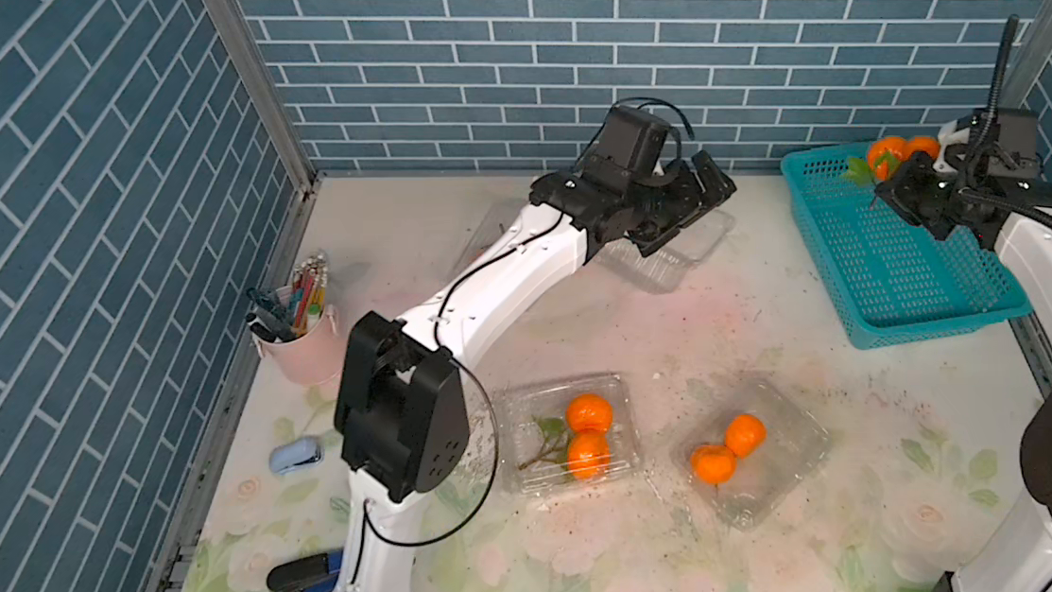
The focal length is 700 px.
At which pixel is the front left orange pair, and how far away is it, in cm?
(579, 441), 87.2 cm
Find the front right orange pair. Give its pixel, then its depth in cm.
(745, 435), 88.2 cm
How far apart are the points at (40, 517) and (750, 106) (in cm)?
105.2
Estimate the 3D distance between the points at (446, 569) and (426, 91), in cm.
71.3
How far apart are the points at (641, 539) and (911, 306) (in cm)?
54.1
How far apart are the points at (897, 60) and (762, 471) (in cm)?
66.3
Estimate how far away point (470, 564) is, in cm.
82.3
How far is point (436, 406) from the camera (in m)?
0.499
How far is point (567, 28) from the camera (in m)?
1.043
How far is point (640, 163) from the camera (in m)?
0.696
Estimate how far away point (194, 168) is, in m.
0.950
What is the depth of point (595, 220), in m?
0.638
